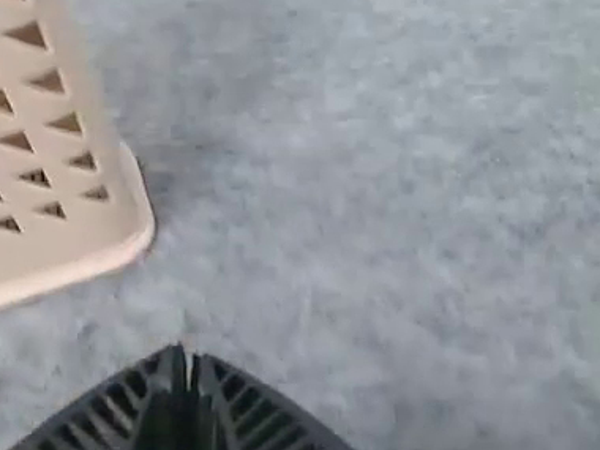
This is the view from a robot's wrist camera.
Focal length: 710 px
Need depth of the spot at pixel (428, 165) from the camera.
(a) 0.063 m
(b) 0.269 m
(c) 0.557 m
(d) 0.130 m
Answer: b
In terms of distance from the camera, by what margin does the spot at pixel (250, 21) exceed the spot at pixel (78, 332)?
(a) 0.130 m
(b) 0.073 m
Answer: a
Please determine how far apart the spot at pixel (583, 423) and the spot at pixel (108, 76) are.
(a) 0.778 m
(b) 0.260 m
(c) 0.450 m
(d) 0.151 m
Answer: b
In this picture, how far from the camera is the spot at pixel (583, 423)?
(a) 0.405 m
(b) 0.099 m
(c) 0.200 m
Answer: c
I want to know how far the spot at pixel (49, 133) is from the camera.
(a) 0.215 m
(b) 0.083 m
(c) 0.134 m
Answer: a
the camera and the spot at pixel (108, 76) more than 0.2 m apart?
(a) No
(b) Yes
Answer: b
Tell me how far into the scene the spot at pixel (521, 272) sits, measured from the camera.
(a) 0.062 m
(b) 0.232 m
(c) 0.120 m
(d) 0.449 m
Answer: b
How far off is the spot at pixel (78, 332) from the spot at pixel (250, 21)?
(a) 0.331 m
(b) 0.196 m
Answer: b
